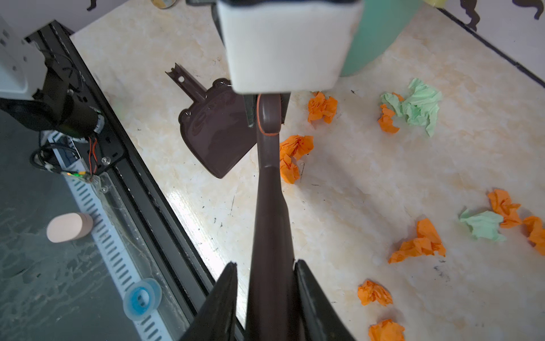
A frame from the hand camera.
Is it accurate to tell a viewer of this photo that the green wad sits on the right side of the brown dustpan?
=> Yes
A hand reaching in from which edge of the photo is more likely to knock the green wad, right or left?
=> Right
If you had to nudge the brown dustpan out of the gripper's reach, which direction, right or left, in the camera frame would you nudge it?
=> Left
